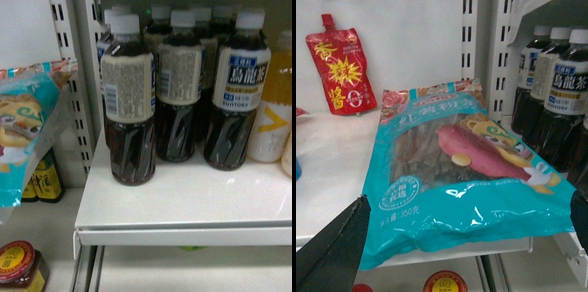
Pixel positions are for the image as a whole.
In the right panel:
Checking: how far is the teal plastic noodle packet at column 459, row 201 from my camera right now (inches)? Depth: 9 in.
